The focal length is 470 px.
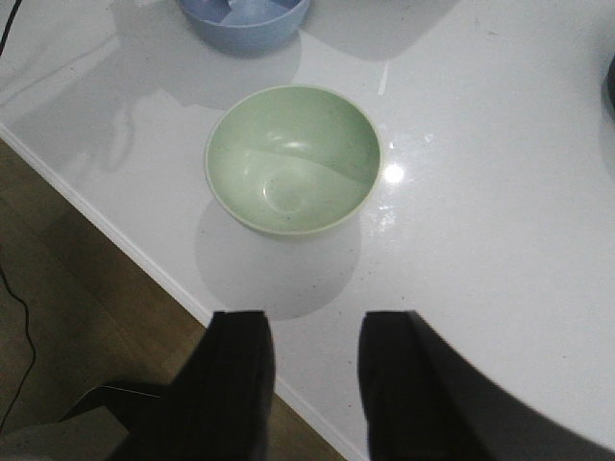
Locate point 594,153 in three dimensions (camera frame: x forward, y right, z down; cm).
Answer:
(42.5, 25.8, -5.9)

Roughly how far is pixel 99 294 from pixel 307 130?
0.966m

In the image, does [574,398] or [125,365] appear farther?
[125,365]

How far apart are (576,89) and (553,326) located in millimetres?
239

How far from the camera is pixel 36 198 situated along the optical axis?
51.14 inches

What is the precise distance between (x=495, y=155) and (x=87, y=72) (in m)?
0.398

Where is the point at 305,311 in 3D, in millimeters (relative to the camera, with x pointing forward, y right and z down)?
(366, 1, 71)

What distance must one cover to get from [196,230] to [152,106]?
0.462ft

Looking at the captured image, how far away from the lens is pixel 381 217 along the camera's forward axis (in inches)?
15.72

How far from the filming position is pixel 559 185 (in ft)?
1.349

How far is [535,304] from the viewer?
36.6 centimetres

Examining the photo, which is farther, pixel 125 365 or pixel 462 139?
pixel 125 365

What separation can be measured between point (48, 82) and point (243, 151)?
0.745ft

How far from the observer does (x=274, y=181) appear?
41.2 cm

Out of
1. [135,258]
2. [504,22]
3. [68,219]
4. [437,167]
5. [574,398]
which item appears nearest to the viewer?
[574,398]

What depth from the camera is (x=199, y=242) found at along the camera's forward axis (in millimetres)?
393

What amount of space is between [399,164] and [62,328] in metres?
1.035

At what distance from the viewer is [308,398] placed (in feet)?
1.114

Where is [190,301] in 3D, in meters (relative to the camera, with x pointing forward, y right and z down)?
(0.373, -0.089, 0.064)

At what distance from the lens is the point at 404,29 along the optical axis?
495 mm

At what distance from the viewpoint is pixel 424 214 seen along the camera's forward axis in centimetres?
40.0

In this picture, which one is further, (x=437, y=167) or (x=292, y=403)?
(x=437, y=167)

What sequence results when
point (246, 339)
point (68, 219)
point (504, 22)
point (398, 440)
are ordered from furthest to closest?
point (68, 219), point (504, 22), point (246, 339), point (398, 440)
